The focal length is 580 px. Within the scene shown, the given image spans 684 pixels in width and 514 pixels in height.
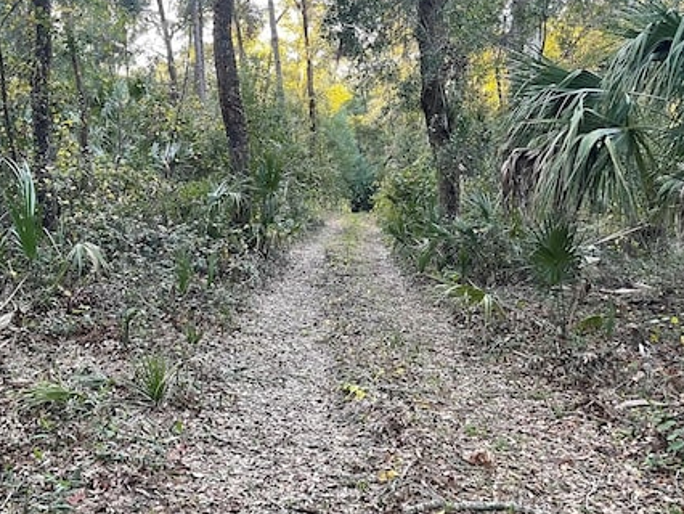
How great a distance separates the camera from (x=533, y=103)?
5.09 metres

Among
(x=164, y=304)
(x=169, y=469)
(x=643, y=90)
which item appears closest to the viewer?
(x=169, y=469)

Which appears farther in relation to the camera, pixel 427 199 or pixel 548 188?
pixel 427 199

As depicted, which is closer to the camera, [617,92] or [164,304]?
[617,92]

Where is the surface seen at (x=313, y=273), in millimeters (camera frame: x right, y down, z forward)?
(-474, 289, 9723)

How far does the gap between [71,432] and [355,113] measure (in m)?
26.3

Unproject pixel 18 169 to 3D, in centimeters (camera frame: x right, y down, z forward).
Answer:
(-263, -71, 472)

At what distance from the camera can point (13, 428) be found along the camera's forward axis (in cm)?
333

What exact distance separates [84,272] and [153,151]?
12.5 feet

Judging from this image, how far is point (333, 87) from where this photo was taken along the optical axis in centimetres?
2638

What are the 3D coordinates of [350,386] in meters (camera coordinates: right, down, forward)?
(0.07, 1.00, 4.48)

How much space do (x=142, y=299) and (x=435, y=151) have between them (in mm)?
5571

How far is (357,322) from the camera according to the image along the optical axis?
6424 mm

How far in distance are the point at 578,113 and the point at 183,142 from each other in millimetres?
7149

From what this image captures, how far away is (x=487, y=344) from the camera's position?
18.6 ft

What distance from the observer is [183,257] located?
611cm

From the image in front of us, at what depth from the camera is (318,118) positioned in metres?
22.3

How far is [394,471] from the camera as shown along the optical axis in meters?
3.20

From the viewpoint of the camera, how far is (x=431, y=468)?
320cm

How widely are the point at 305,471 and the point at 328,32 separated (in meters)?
8.90

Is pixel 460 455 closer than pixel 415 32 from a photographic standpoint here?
Yes

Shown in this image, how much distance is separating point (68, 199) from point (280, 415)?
3.72 m

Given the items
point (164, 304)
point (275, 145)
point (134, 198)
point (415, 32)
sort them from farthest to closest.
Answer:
point (275, 145), point (415, 32), point (134, 198), point (164, 304)
